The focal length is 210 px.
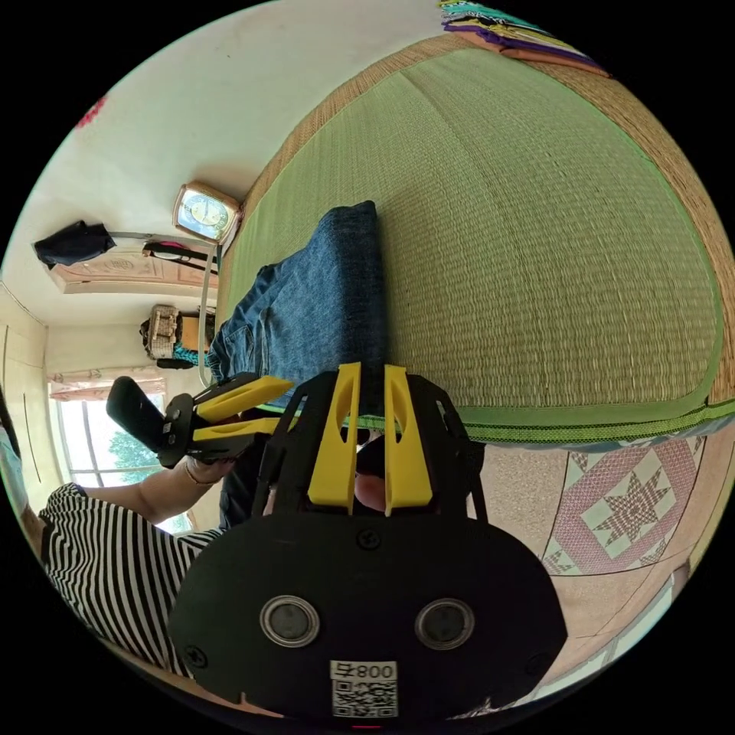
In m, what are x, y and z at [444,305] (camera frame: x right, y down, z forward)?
(0.072, -0.066, 0.194)

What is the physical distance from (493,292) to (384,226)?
0.17 m

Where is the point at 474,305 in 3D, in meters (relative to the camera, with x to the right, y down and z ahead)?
(0.093, -0.061, 0.174)

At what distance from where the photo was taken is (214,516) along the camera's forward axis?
248.1 cm

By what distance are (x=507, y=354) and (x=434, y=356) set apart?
7.0cm

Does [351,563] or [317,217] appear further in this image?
[317,217]

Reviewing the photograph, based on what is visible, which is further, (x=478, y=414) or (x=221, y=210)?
(x=221, y=210)

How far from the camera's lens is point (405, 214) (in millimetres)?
219

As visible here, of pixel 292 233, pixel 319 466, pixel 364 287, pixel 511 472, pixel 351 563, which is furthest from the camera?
pixel 511 472

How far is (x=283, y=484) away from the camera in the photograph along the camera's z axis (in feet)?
0.20

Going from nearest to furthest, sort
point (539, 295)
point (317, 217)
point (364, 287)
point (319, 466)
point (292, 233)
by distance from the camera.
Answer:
point (319, 466) → point (539, 295) → point (364, 287) → point (317, 217) → point (292, 233)

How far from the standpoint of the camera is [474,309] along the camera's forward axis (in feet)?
0.57

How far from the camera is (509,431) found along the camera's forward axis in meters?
0.16

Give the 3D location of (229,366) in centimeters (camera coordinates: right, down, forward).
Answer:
(-51.2, -2.8, 68.5)

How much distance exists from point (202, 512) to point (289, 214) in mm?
4045

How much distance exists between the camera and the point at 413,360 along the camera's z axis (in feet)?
0.72

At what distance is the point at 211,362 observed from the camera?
72.0 centimetres

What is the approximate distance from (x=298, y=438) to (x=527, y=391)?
0.17 metres

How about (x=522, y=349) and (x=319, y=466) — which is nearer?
(x=319, y=466)

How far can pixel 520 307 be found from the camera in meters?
0.15

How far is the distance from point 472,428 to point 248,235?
1013mm

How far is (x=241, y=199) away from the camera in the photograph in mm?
814

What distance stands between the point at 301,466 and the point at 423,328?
0.18 m
